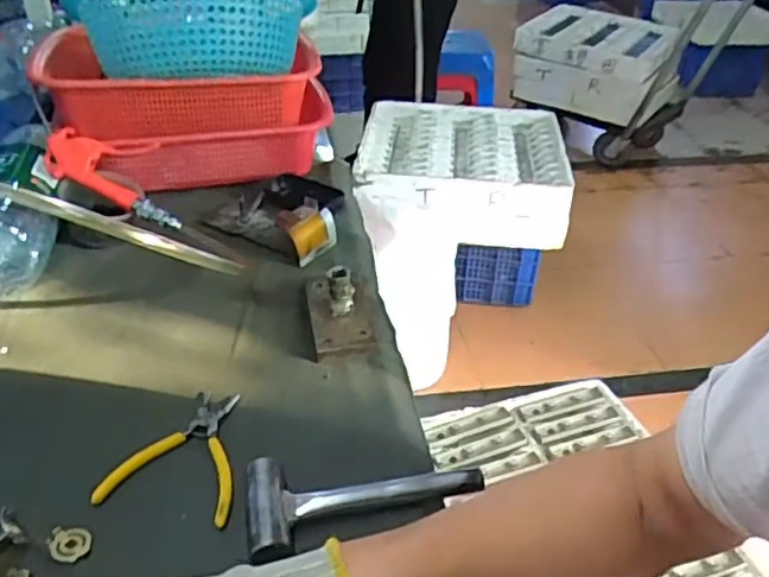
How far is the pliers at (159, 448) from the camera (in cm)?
56.0
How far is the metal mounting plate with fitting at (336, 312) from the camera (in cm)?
68.0
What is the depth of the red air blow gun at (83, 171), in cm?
80.6
